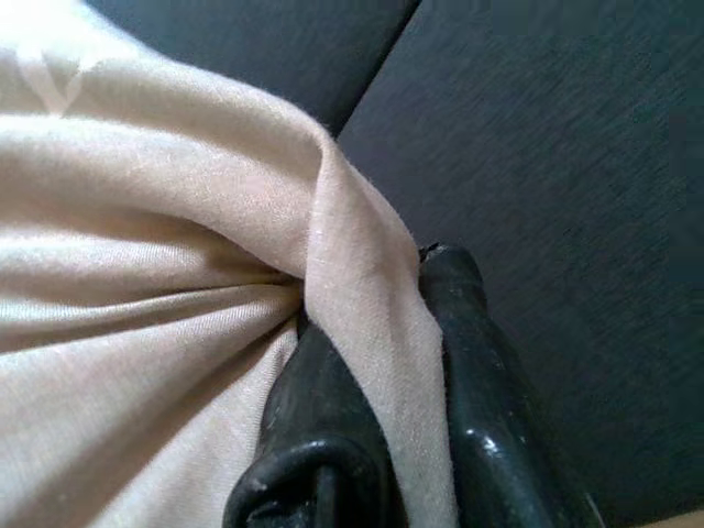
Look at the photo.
- distance from camera to point x=29, y=310: 3 inches.
- depth at point x=190, y=377: 3 inches.
- distance camera to point x=216, y=145: 3 inches.
- point x=219, y=222 depth value: 3 inches.
- measured distance point x=212, y=496 to point x=243, y=187: 2 inches.
